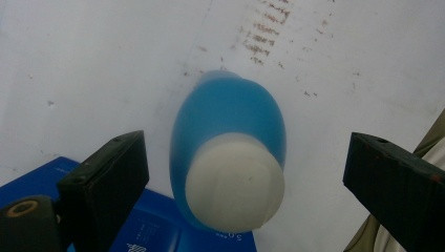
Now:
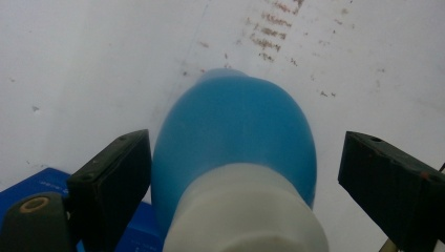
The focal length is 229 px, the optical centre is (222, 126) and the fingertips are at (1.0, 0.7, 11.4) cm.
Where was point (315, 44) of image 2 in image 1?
[299, 50]
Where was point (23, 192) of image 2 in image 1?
[37, 178]
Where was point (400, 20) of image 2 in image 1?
[372, 31]
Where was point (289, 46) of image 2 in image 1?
[277, 52]
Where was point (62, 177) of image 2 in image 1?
[73, 165]
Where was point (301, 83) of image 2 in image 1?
[287, 84]
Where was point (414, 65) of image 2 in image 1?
[384, 70]
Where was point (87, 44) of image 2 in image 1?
[99, 46]
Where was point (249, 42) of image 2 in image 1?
[242, 47]
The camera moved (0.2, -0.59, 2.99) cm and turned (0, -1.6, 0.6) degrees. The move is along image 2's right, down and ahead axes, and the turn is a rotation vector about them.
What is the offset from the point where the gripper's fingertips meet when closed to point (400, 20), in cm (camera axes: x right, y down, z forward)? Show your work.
Same point in image 1: (372, 31)
Lens distortion: small
With the camera's turn undone = (372, 31) rotated by (0, 1.6, -0.6) degrees = (380, 28)
Parallax in x = 380 - 400 = -20 px
Pixels from centre = 380 - 222 = 158 px
Depth = (focal length * move right - pixels from centre * move ahead) / parallax = (229 * 0.2 - 158 * 2.99) / (-20) = (45.8 - 472.42) / (-20) = -426.62 / (-20) = 21.3 cm
Right of the camera: about 16.8 cm
Down from the camera: about -10.0 cm
Offset = (right, down, depth) - fingertips = (16.8, -10.0, 21.3) - (1.0, 0.7, 11.4) = (15.8, -10.7, 9.9) cm
Would the fingertips close on that exact spot? no
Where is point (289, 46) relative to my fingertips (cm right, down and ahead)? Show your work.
Same point in image 1: (277, 52)
Lens distortion: small
With the camera's turn undone = (277, 52) rotated by (0, 1.6, -0.6) degrees = (283, 51)
Parallax in x = 283 - 289 = -6 px, too small to triangulate
Estimated depth: about 21.3 cm
Right of the camera = (x - centre x) * depth / focal length = (289 - 222) * 21.3 / 229 = 6.2 cm
Down from the camera = (y - centre y) * depth / focal length = (46 - 126) * 21.3 / 229 = -7.4 cm
Offset = (right, down, depth) - fingertips = (6.2, -7.4, 21.3) - (1.0, 0.7, 11.4) = (5.2, -8.1, 9.9) cm
Would the fingertips close on that exact spot? no
